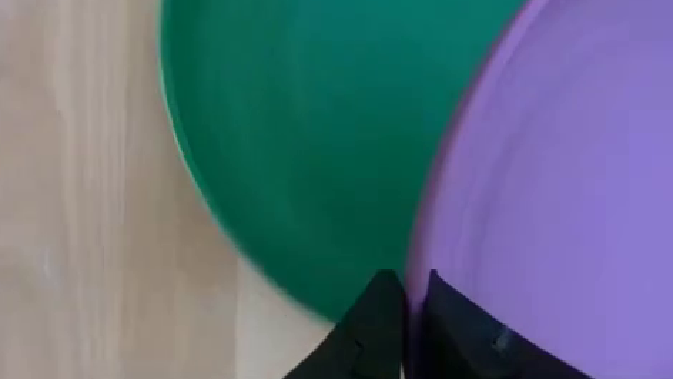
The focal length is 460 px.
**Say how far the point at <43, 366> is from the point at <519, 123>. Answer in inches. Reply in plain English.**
About 7.8 inches, straight-line.

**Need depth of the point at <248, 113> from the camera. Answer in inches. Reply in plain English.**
Somewhere near 7.3 inches.

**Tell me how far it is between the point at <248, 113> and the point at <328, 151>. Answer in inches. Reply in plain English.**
About 1.6 inches apart.

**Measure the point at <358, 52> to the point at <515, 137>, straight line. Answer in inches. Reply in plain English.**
Just about 4.6 inches.

